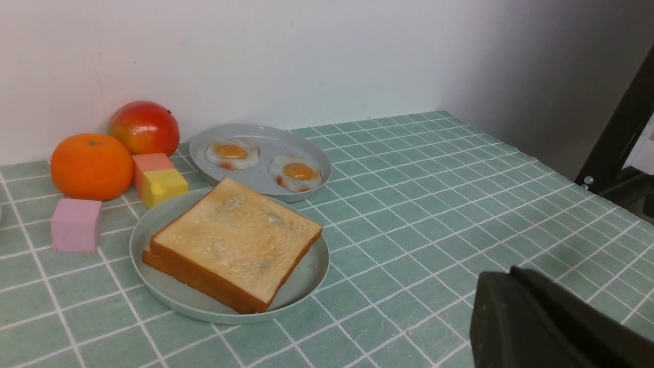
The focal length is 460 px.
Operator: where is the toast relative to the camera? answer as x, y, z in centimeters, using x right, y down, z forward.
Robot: (-8.8, 5.2, 41.5)
